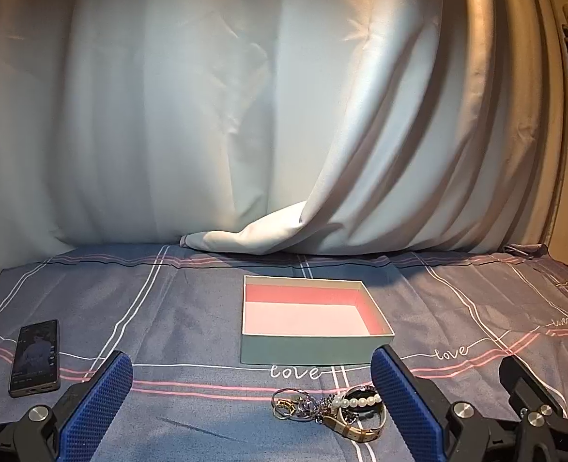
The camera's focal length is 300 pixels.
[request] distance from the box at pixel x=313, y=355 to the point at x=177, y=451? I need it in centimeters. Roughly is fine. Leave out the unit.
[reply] 20
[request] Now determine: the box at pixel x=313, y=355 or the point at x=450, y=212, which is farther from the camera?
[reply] point at x=450, y=212
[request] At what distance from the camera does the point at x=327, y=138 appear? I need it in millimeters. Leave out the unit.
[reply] 518
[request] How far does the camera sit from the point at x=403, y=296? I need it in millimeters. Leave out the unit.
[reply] 533
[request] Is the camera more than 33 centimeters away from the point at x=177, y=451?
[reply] No.
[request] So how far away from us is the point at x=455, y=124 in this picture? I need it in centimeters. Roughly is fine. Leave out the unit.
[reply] 52
